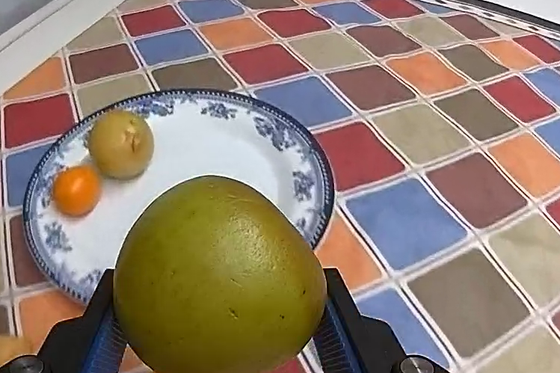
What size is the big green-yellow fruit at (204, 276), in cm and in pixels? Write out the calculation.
Actual size ≈ 4.4 cm
Edge pixels: (148, 206), (276, 366)
Size in the image = √((276 − 148)² + (366 − 206)²) = 205 px
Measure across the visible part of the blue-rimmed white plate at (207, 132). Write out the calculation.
Actual size ≈ 21.8 cm
Edge pixels: (24, 220), (320, 147)
Size in the image = √((320 − 24)² + (220 − 147)²) = 305 px
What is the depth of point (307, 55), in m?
0.462
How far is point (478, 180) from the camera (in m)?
0.324
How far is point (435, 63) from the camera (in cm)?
45.3
